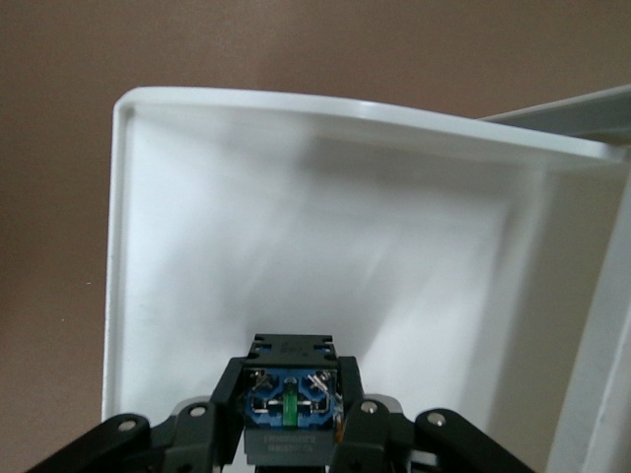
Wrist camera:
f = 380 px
Input: Judging by depth only, is point (71, 26) nearer to the viewer than point (583, 75)?
Output: Yes.
Input: Judging by depth only, is point (331, 338) nearer to the viewer than point (284, 409)?
Output: No.
Input: Judging by depth only, is point (481, 436) nearer to the viewer than point (297, 310)?
Output: Yes.
Input: Report the depth value at point (478, 113). Give it in centimeters.
Output: Point (478, 113) sits about 32.4 centimeters away.
Input: how far away is point (297, 310) from point (331, 338)
Give it in centimeters.
Output: 2.1 centimeters or so.
